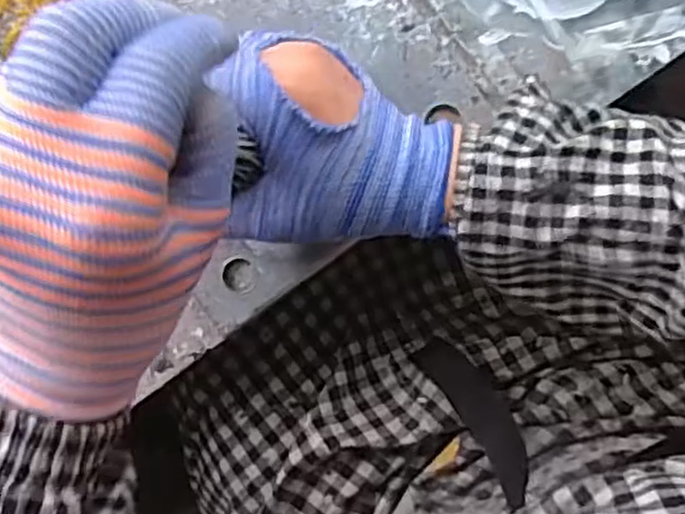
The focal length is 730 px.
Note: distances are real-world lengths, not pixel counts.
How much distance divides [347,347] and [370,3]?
0.218 metres

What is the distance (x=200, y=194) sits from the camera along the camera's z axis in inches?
8.95

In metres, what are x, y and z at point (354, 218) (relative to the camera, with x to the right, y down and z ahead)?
(0.004, -0.018, 0.323)

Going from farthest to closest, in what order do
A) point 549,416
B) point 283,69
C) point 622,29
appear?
1. point 549,416
2. point 622,29
3. point 283,69

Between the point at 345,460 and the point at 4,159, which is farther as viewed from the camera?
the point at 345,460

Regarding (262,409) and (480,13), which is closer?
(480,13)

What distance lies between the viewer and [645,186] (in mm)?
308

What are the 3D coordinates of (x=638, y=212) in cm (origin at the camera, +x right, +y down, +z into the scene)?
(11.7, -1.9, 30.8)

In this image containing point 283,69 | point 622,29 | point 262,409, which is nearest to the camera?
point 283,69

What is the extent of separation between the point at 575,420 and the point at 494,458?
0.069 metres

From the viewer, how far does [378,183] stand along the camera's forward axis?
1.039 feet

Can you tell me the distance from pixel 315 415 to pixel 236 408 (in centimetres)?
5.5

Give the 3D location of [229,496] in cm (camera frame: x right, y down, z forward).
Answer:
(-7.8, 15.9, 49.1)

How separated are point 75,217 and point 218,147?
0.064 m

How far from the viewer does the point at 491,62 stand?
1.289 ft

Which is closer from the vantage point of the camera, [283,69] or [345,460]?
[283,69]

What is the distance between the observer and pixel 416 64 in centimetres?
39.5

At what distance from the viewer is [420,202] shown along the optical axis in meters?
0.325

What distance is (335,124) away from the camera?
0.981 feet

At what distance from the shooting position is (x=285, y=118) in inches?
11.59

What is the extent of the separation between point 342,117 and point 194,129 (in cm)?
9.5

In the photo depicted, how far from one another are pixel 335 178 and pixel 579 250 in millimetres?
108

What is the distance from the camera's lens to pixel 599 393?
1.453ft
